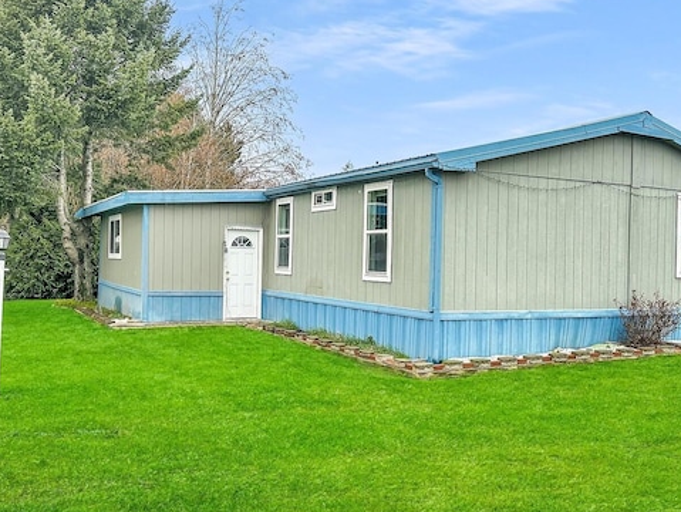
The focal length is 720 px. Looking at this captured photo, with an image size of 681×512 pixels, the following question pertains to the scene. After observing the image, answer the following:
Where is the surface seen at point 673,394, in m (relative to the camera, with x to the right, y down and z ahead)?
(3.43, 1.43, 7.33)

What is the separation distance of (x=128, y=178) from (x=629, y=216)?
16.3 m

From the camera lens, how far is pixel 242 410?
6.67 meters

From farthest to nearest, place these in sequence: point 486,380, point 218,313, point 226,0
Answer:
point 226,0
point 218,313
point 486,380

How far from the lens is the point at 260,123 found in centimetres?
2919

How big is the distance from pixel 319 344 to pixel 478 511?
6.72 m

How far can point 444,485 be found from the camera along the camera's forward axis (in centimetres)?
458

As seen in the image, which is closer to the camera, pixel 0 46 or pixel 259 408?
pixel 259 408

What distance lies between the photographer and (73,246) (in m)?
20.5

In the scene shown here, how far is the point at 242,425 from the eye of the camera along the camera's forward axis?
6091mm

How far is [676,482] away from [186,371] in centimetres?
573

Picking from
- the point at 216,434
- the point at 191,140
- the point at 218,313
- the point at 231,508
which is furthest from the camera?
the point at 191,140

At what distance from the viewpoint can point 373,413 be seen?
258 inches

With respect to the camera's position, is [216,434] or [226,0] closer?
[216,434]

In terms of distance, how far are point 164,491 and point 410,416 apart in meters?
2.61

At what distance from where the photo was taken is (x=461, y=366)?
8.70 metres

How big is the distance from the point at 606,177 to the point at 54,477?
840 cm

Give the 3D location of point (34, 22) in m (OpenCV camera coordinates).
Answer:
(-8.56, -6.55, 20.33)

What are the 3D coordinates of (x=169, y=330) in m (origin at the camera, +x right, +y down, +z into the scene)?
(-2.96, 1.30, 12.58)

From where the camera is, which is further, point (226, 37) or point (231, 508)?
point (226, 37)

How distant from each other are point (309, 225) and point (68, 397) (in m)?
6.11

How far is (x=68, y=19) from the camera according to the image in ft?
66.1

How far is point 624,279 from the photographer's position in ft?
34.5
